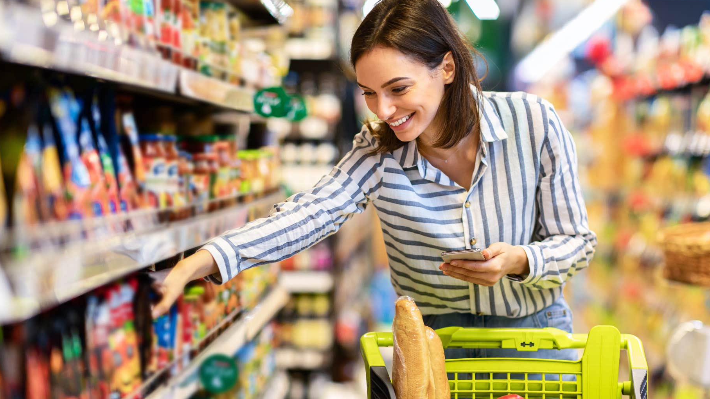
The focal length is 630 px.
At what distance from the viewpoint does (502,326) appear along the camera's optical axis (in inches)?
62.9

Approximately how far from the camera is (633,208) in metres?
4.90

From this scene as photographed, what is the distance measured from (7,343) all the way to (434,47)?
1.03 meters

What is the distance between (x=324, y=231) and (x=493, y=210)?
41 centimetres

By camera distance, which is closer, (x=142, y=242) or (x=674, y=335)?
(x=142, y=242)

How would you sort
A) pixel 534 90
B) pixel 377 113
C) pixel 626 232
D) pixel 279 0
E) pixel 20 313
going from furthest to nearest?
pixel 534 90 → pixel 626 232 → pixel 279 0 → pixel 377 113 → pixel 20 313

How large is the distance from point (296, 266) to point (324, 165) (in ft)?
2.37

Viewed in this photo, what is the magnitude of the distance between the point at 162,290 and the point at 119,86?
85 cm

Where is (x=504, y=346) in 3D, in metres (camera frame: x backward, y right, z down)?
(-1.39, 0.33, 0.32)

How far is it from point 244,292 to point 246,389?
40 cm

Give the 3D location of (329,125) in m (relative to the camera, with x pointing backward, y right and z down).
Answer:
(-4.44, -0.18, -0.52)

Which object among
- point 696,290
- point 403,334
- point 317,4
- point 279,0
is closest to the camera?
point 403,334

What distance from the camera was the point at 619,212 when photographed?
18.2ft

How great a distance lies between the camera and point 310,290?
4272 mm

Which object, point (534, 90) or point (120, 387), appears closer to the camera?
point (120, 387)

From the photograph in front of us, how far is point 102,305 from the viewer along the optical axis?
147 cm

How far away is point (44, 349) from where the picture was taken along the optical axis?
1220mm

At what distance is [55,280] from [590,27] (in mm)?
5571

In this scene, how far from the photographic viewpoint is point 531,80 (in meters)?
11.5

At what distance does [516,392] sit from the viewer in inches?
54.2

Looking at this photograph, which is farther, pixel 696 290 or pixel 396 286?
pixel 696 290

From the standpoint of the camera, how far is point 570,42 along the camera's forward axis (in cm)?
654

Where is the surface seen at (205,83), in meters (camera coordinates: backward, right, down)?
(-1.92, -0.45, -0.35)
